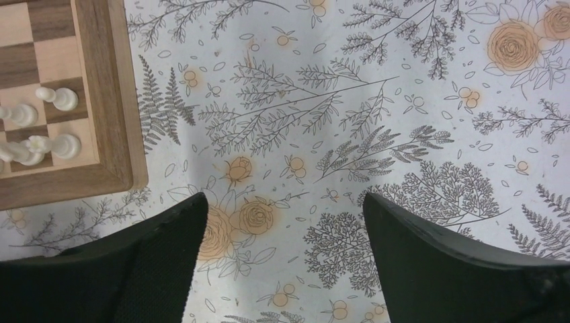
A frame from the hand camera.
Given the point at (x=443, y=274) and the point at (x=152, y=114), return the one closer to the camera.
point at (x=443, y=274)
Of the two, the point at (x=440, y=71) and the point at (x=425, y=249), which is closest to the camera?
point at (x=425, y=249)
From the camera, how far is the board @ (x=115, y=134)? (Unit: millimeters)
205
